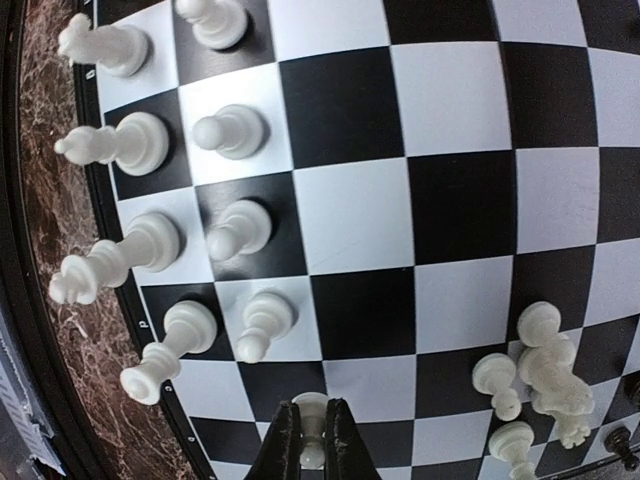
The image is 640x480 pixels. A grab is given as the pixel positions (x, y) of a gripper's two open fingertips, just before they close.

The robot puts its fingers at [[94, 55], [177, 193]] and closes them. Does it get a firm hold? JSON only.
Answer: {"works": false, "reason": "blocked"}

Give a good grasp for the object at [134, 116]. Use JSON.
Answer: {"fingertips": [[134, 196], [135, 97]]}

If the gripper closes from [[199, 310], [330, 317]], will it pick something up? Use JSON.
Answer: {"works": false, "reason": "blocked"}

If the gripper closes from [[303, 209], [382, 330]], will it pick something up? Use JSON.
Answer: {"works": false, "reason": "misses"}

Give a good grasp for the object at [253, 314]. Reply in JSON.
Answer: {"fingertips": [[225, 268], [315, 366]]}

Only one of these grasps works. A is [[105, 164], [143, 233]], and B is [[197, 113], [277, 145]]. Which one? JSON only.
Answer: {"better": "B", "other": "misses"}

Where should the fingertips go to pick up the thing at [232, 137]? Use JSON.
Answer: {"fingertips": [[170, 135], [312, 132]]}

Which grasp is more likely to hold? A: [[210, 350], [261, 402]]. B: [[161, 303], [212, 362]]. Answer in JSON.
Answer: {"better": "B", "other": "finger_hits_object"}

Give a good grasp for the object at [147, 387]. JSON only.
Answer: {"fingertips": [[130, 343], [248, 319]]}

